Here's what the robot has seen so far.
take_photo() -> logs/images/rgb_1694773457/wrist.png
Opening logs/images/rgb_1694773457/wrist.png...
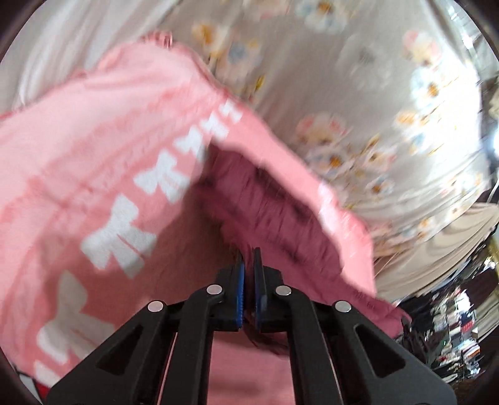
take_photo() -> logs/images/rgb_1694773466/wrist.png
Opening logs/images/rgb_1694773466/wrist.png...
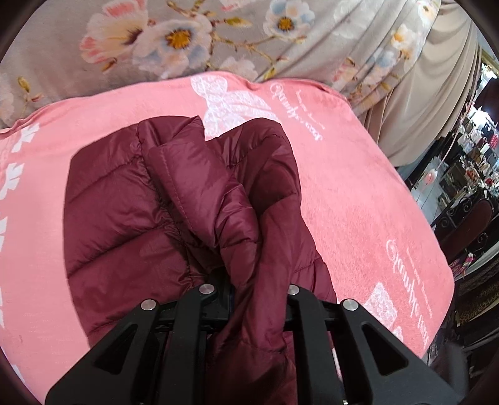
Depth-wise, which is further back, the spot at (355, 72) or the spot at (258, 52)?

the spot at (355, 72)

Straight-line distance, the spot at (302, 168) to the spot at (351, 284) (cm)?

23.6 cm

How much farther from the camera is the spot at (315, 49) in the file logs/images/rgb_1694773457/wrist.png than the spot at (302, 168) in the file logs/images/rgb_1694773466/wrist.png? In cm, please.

8.1 cm

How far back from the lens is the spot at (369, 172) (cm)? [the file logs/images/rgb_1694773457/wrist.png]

77.8 cm

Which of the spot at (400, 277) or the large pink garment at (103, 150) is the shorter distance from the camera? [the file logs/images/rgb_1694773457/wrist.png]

the large pink garment at (103, 150)

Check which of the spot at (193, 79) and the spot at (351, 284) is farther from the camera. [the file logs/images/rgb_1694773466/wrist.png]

the spot at (193, 79)

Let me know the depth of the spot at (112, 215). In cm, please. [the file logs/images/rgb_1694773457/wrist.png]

25.4 cm

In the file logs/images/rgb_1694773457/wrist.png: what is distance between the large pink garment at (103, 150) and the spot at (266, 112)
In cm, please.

60.2 cm

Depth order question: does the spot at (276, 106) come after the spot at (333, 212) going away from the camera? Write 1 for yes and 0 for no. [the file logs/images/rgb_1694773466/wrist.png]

1

